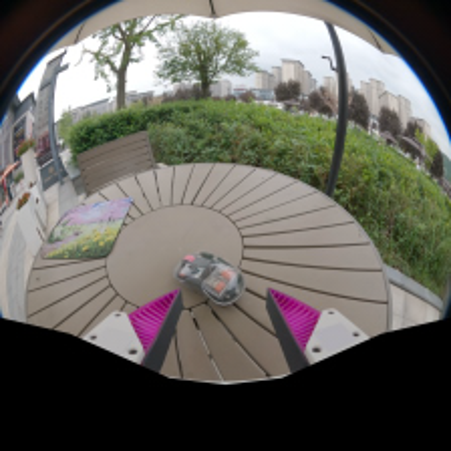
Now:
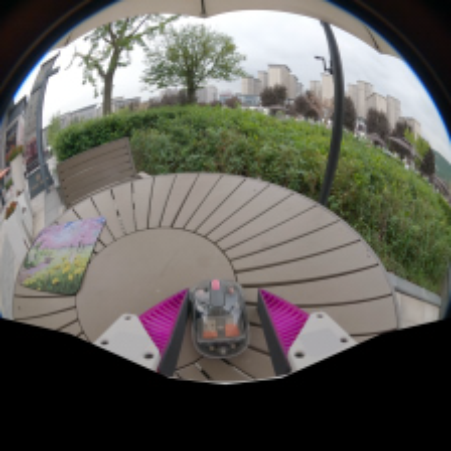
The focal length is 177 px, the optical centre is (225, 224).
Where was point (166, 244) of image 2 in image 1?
[187, 217]
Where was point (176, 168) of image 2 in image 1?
[192, 159]
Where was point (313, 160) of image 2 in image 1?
[323, 155]
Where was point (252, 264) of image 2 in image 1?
[257, 232]
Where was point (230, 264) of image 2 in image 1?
[239, 232]
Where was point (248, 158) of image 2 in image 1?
[261, 151]
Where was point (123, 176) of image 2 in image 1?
[140, 167]
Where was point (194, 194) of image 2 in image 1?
[211, 180]
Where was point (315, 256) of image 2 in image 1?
[310, 230]
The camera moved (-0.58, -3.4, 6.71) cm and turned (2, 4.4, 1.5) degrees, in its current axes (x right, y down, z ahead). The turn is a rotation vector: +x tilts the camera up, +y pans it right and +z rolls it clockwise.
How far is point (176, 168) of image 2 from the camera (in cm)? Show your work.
Match in image 1: (192, 159)
Lens distortion: too large to triangulate
Depth by eye ≈ 222.8 cm
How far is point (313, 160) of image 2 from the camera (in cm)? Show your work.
Match in image 1: (323, 155)
Lens distortion: too large to triangulate
Depth by eye ≈ 131.0 cm
